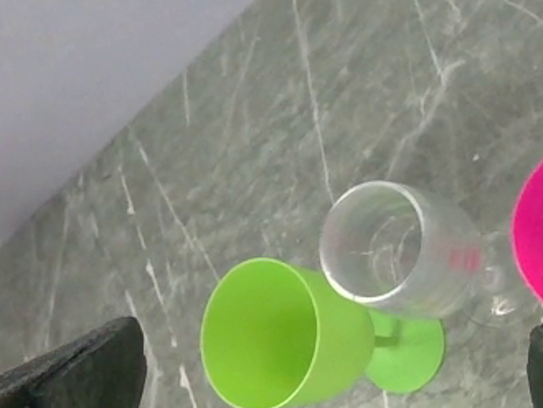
Seen from the camera, pixel [122, 162] lies at a depth of 73 cm.
From the lens, pixel [218, 20] is about 66 cm away.
distance from pixel [269, 9] to pixel [342, 124] is roughly 15 cm
The camera's distance to pixel [101, 276] comes out to 71 cm.
